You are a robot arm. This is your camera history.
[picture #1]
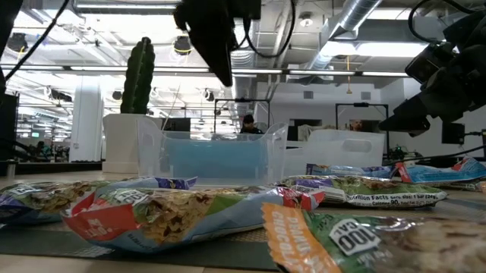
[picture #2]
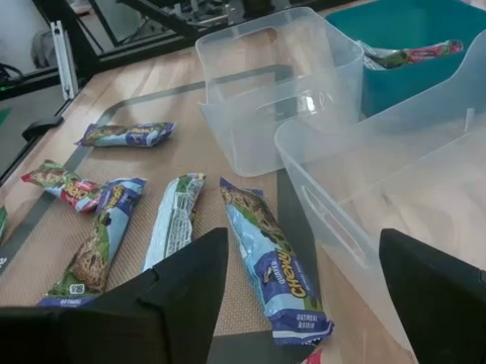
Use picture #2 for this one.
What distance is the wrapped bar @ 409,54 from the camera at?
The depth is 32.2 cm.
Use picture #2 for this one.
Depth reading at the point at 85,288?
Roughly 24.2 cm from the viewpoint.
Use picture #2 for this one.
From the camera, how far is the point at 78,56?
Its depth is about 67.8 cm.
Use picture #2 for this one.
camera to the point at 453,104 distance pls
Roughly 24.8 cm from the viewpoint.
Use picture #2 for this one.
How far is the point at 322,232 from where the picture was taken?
I'd say 20.9 cm.
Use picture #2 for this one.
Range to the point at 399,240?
Maybe 9.1 cm.
